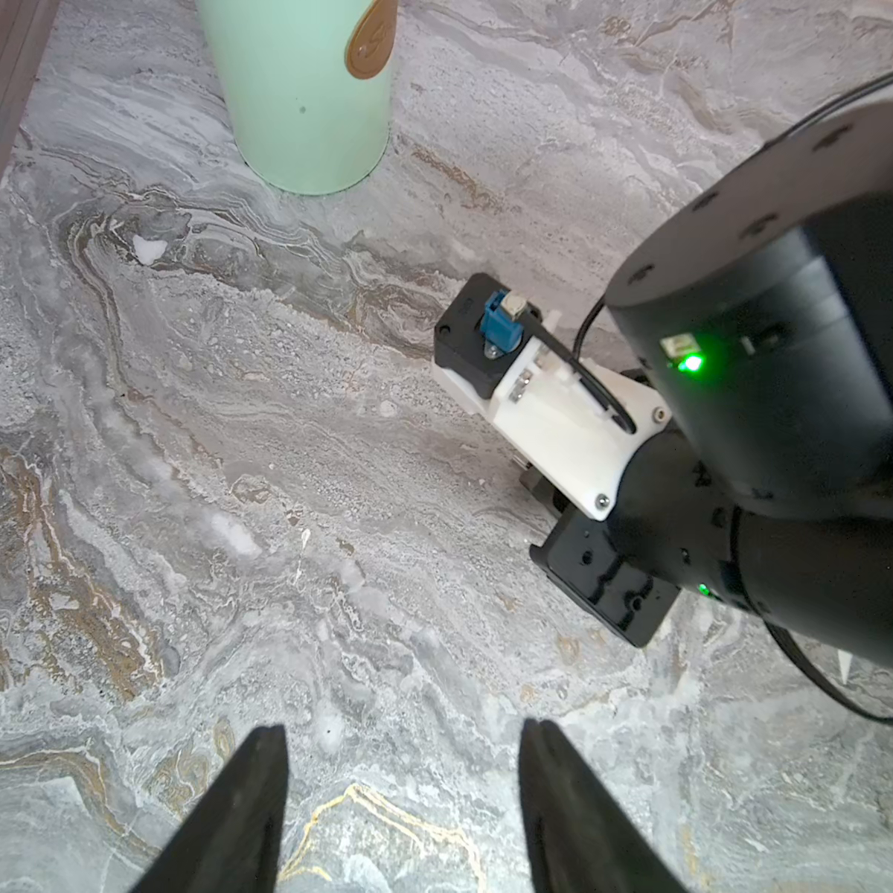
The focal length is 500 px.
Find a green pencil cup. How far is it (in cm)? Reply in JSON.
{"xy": [298, 53], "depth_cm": 24.3}
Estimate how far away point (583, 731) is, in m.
0.277
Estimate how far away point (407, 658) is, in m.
0.278
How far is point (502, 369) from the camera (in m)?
0.186
